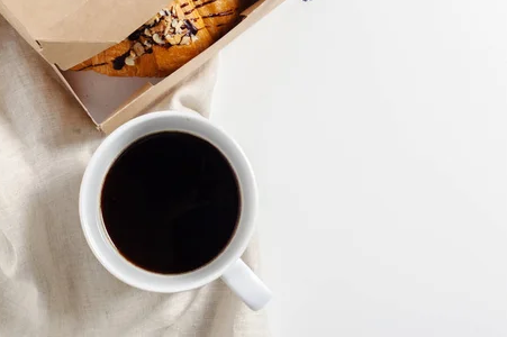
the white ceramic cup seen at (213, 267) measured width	3.8 in.
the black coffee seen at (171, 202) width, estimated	3.0 in.
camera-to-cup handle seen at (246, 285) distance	22.4 in.
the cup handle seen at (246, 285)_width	0.6 in.
